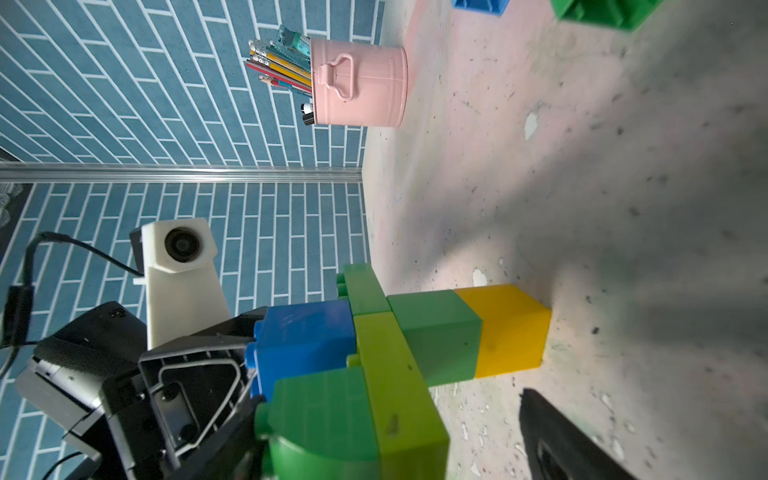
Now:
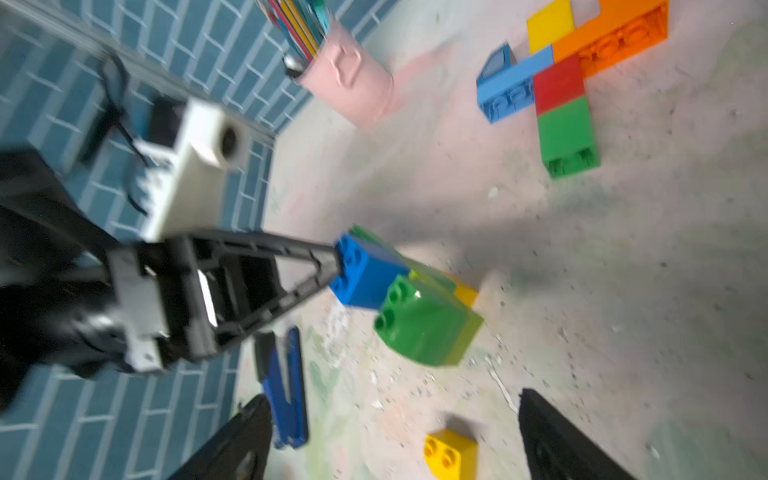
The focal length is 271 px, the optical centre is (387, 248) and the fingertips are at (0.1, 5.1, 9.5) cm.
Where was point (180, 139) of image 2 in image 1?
[144, 262]
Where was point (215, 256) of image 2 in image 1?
[159, 377]
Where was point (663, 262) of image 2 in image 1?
out of view
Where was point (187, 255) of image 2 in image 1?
[144, 382]
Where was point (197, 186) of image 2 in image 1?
[180, 293]
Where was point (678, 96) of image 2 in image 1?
out of view
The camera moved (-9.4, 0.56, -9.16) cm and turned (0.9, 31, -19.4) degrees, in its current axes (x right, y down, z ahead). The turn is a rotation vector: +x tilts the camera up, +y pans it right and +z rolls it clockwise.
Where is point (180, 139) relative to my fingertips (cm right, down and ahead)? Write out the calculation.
Same point in image 1: (144, 262)
Lens distortion: small
Without the rotation = (144, 262) rotated by (-0.9, -31, 19.4) degrees = (-450, 38)
Disparity in x = -450 − 180 = -630 px
Pixels from centre = -450 − 387 = -837 px
Depth = (focal length × move right − pixels from centre × move ahead) ÷ disparity = (271 × (-9.4) − (-837) × (-9.16)) ÷ (-630) = (-2547.4 − 7666.92) ÷ (-630) = -10214.32 ÷ (-630) = 16.2 cm
Right of the camera ≈ -12.5 cm
Down from the camera ≈ -6.1 cm
From the fingertips = (right, down, depth) − fingertips = (-12.5, -6.1, 16.2) − (0.1, 5.1, 9.5) = (-12.6, -11.2, 6.7) cm
Between the fingers? no
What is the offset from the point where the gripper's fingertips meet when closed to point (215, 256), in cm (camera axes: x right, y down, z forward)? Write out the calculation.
Same point in image 1: (159, 377)
Lens distortion: small
Without the rotation = (159, 377) rotated by (-0.9, -31, 19.4) degrees = (-547, 323)
Disparity in x = -547 − 215 = -762 px
Pixels from centre = -547 − 387 = -934 px
Depth = (focal length × move right − pixels from centre × move ahead) ÷ disparity = (271 × (-9.4) − (-934) × (-9.16)) ÷ (-762) = (-2547.4 − 8555.44) ÷ (-762) = -11102.84 ÷ (-762) = 14.6 cm
Right of the camera = (x − centre x) × depth ÷ focal length = (215 − 387) × 14.6 ÷ 271 = -9.3 cm
Down from the camera = (y − centre y) × depth ÷ focal length = (256 − 248) × 14.6 ÷ 271 = 0.4 cm
From the fingertips = (right, down, depth) − fingertips = (-9.3, 0.4, 14.6) − (0.1, 5.1, 9.5) = (-9.4, -4.7, 5.1) cm
Between the fingers? no
